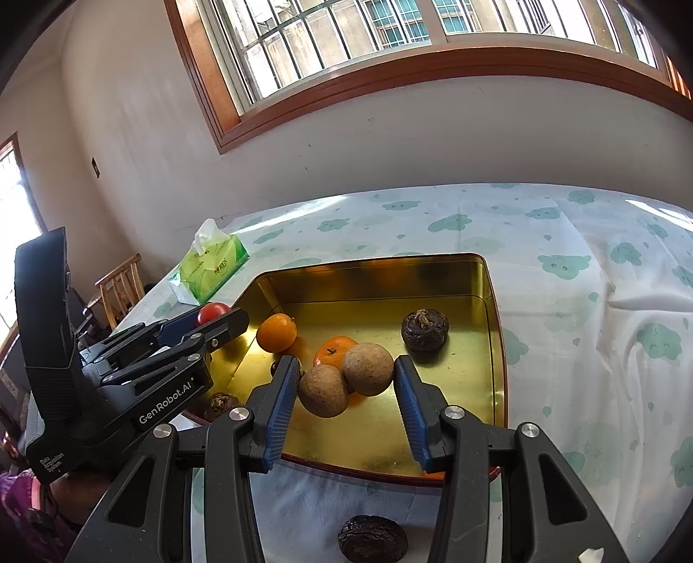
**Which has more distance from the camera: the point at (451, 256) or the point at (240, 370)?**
The point at (240, 370)

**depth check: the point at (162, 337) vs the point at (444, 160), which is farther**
The point at (444, 160)

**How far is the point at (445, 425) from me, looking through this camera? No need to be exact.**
7 centimeters

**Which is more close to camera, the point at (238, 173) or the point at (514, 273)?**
The point at (514, 273)

